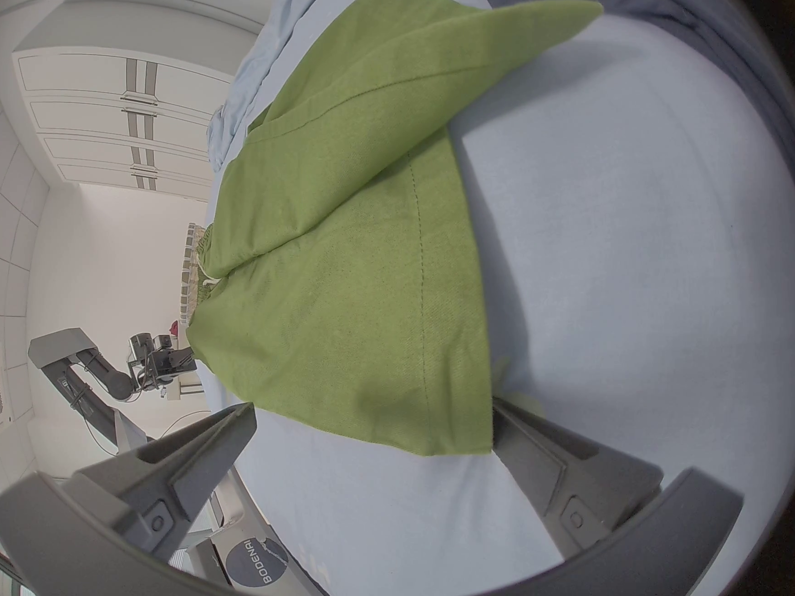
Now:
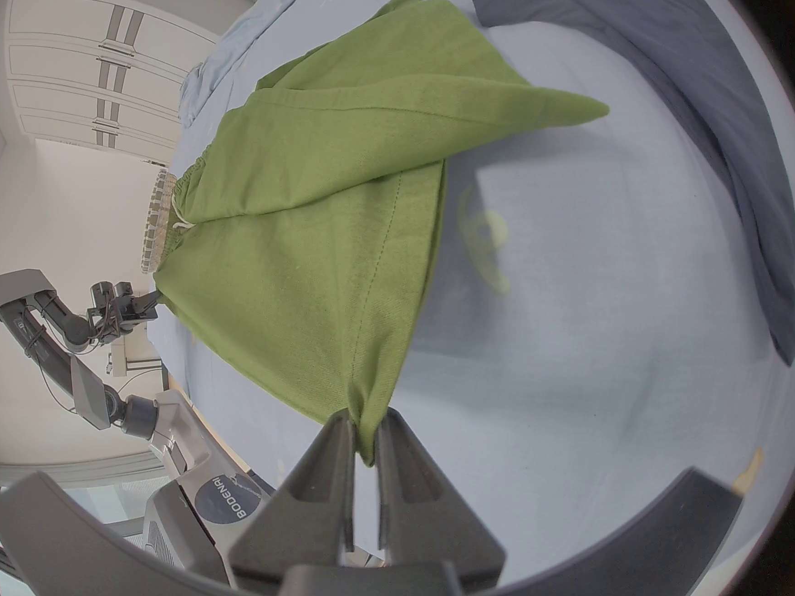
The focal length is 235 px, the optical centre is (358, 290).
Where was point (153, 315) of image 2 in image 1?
[191, 367]
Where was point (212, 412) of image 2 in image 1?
[246, 474]
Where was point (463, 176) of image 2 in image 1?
[499, 334]
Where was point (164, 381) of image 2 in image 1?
hidden
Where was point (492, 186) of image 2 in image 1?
[545, 364]
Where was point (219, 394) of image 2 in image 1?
[250, 463]
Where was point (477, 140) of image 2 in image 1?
moved
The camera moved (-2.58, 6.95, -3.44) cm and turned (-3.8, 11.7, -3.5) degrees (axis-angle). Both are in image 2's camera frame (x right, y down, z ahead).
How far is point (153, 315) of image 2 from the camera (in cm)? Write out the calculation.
Match in image 1: (191, 367)
Lens distortion: too large to triangulate
Depth by eye ~ 41.1 cm
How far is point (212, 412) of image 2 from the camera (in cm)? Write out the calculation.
Match in image 1: (246, 474)
Lens distortion: too large to triangulate
Depth by eye ~ 28.9 cm
